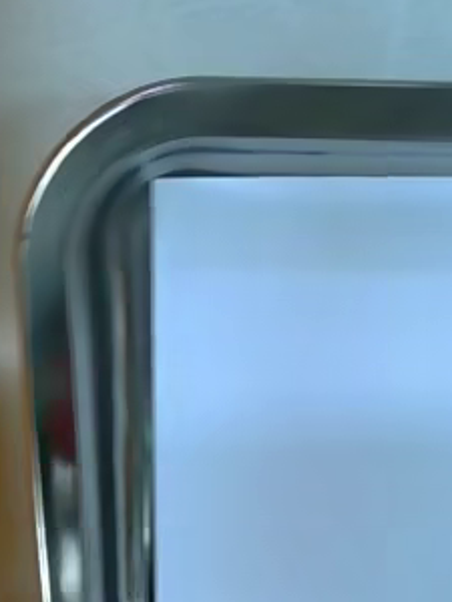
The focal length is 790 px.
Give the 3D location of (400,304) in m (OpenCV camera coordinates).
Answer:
(0.047, 0.001, 0.213)

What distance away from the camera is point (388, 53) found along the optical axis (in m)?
0.19

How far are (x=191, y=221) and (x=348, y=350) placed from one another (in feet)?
0.18

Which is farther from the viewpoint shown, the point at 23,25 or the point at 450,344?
the point at 450,344

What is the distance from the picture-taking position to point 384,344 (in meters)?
0.22

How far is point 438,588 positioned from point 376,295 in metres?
0.10

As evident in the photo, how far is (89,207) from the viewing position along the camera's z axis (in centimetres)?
16.7

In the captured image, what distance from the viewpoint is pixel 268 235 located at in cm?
20.1

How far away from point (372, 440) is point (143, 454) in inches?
2.57

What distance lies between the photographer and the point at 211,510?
223 mm

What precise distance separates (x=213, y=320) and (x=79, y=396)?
43mm

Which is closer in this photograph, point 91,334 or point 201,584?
point 91,334

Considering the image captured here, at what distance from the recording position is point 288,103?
16.5 centimetres

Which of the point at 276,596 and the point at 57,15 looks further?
the point at 276,596

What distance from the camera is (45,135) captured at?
18.8cm

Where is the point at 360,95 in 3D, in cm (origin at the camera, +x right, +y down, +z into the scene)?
(2.7, -4.1, 16.6)

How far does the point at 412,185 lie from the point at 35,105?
9.4cm

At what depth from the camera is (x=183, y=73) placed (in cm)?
18.9

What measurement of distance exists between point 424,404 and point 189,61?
11.2cm

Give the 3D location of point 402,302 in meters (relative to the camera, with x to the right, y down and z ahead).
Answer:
(0.047, 0.001, 0.213)

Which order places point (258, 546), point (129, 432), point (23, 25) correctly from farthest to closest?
point (258, 546) → point (129, 432) → point (23, 25)

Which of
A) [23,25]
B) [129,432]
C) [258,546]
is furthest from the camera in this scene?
[258,546]

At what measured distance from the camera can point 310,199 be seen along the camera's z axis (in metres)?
0.20
